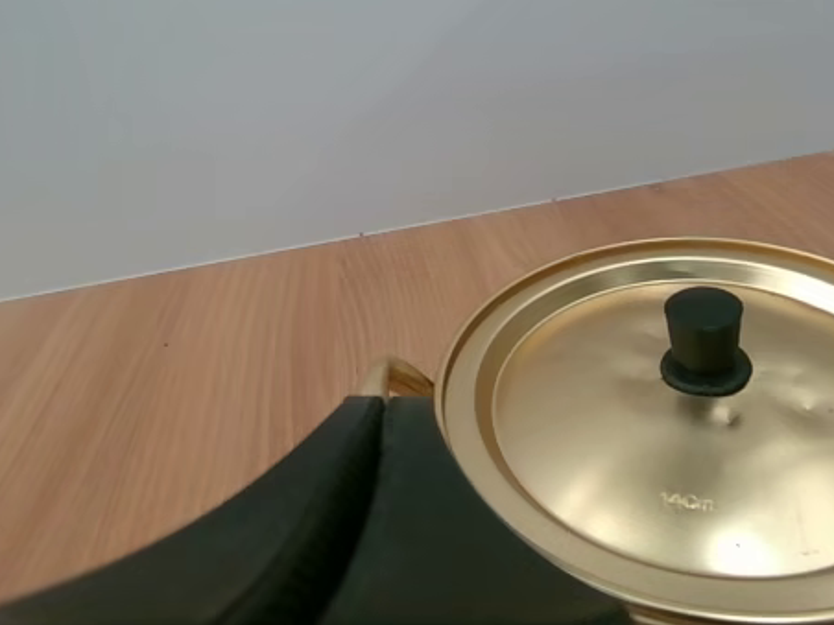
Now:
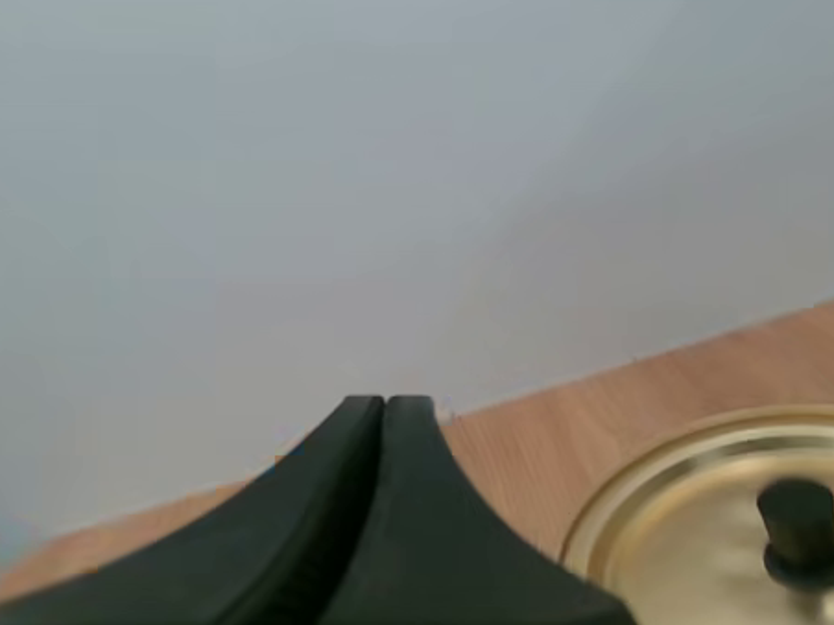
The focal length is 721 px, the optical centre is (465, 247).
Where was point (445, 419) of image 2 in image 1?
[352, 239]
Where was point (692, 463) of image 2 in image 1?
[599, 280]
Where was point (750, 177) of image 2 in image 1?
[698, 21]
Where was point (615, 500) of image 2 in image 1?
[516, 305]
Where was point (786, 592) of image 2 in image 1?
[678, 395]
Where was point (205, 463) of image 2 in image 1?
[88, 257]
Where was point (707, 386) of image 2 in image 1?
[620, 229]
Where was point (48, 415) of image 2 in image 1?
out of view
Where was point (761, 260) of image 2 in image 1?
[693, 112]
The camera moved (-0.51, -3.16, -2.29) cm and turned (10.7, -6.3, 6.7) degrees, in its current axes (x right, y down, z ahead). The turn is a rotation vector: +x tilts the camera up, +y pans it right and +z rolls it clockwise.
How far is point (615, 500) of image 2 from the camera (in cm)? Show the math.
Same point in image 1: (516, 305)
Lens distortion: small
With the camera's turn undone = (516, 305) rotated by (-10.7, 6.3, -6.7) degrees = (615, 434)
Parallax in y = 434 - 500 = -66 px
Pixels from centre = 434 - 247 = 187 px
Depth = (focal length * move down - pixels from centre * move ahead) / parallax = (721 * (-3.16) - 187 * (-2.29)) / (-66) = (-2278.36 - (-428.23)) / (-66) = -1850.13 / (-66) = 28.0 cm
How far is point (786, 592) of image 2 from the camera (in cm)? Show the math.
Same point in image 1: (678, 395)
Lens distortion: small
With the camera's turn undone = (678, 395) rotated by (-10.7, 6.3, -6.7) degrees = (809, 518)
Parallax in y = 518 - 592 = -74 px
Pixels from centre = 518 - 247 = 271 px
Depth = (focal length * move down - pixels from centre * move ahead) / parallax = (721 * (-3.16) - 271 * (-2.29)) / (-74) = (-2278.36 - (-620.59)) / (-74) = -1657.77 / (-74) = 22.4 cm
